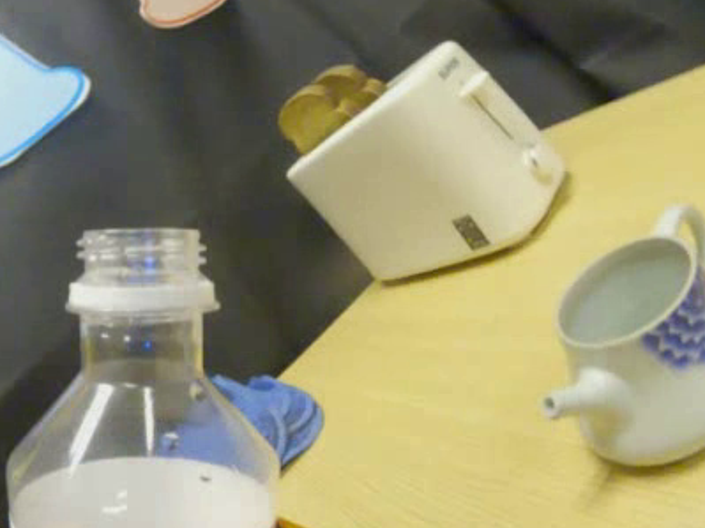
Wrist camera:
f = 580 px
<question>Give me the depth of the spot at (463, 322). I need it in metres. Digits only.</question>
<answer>0.431</answer>
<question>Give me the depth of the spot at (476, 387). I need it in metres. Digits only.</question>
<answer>0.343</answer>
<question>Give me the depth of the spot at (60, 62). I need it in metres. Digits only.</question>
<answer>0.539</answer>
